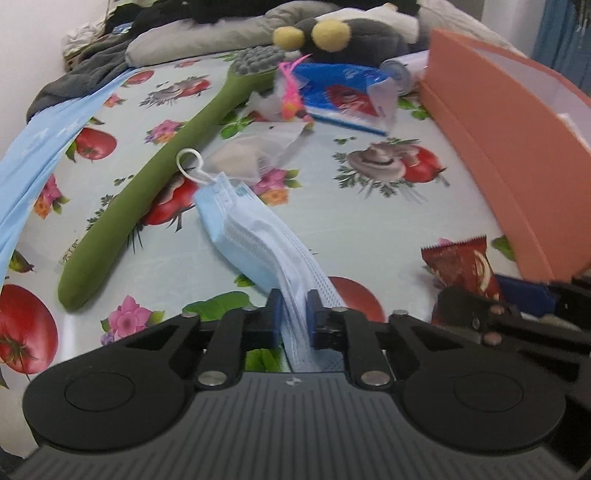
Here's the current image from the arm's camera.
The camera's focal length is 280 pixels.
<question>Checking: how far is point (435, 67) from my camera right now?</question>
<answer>around 11.4 inches</answer>
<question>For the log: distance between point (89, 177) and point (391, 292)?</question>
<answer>around 13.1 inches</answer>
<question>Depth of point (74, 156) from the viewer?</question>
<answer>around 9.7 inches</answer>
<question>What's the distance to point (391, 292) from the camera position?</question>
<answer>around 7.1 inches</answer>
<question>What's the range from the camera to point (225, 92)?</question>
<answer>around 12.6 inches</answer>
